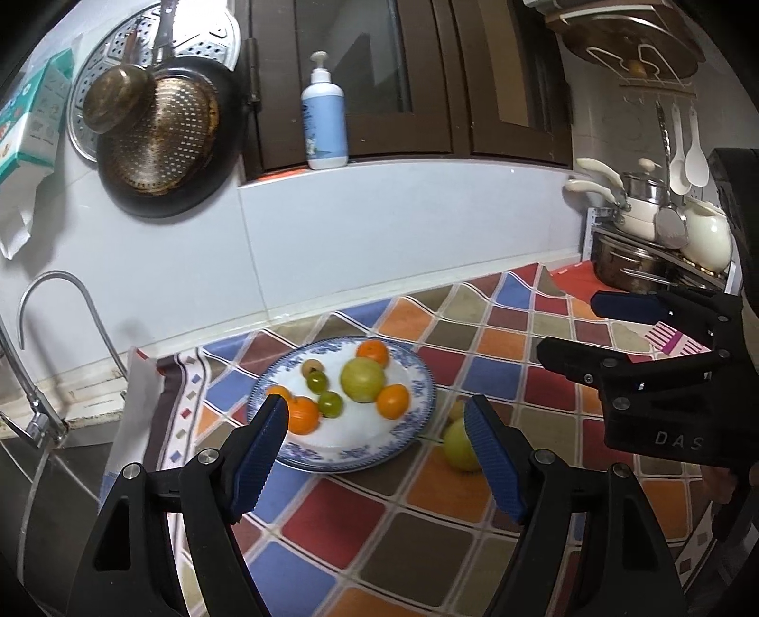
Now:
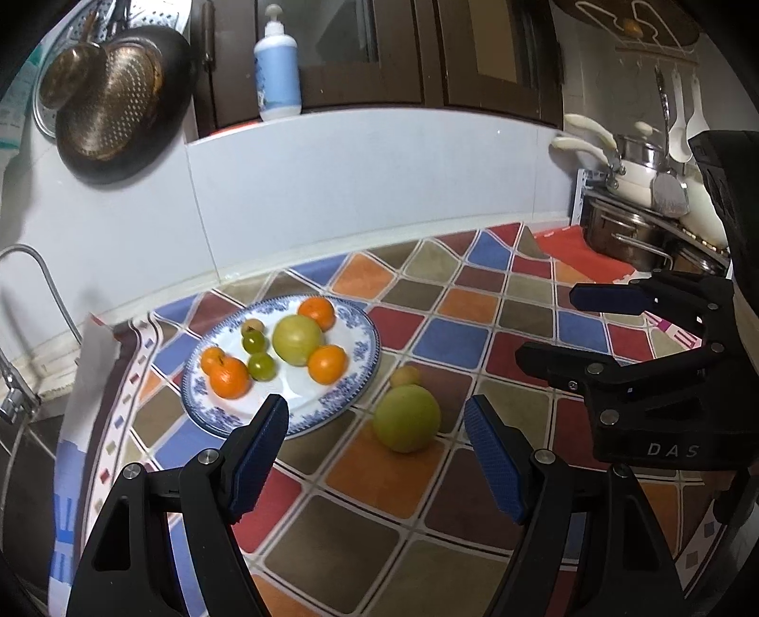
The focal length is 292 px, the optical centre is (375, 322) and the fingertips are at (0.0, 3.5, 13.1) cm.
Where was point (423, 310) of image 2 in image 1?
[463, 349]
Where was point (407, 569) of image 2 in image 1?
[483, 562]
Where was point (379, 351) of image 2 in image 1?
[435, 388]
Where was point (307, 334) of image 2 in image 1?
[372, 375]
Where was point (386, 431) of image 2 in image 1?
[456, 455]
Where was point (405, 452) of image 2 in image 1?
[471, 470]
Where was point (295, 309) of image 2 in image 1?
[353, 351]
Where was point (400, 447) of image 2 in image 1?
[467, 467]
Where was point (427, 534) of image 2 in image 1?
[495, 532]
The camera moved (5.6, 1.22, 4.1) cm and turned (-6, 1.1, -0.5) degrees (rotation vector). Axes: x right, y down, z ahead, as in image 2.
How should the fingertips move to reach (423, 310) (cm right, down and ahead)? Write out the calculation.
In image 1: (463, 349)
Lens distortion: too large to triangulate
Depth by eye: about 35.1 cm
Right of the camera = (x - centre x) * depth / focal length = (423 - 375) * 35.1 / 292 = 5.8 cm
Down from the camera = (y - centre y) * depth / focal length = (310 - 322) * 35.1 / 292 = -1.4 cm
Offset = (right, down, depth) - fingertips = (5.8, -1.4, 35.1) - (0.0, 3.5, 13.1) = (5.8, -4.9, 22.0) cm
Between the fingers? no
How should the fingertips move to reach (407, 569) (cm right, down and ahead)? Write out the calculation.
In image 1: (483, 562)
Lens distortion: too large to triangulate
Depth by eye: about 13.0 cm
Right of the camera: about 1.9 cm
Down from the camera: about 15.1 cm
Offset = (right, down, depth) - fingertips = (1.9, 15.1, 13.0) - (0.0, 3.5, 13.1) = (1.9, 11.6, -0.1) cm
Between the fingers? no
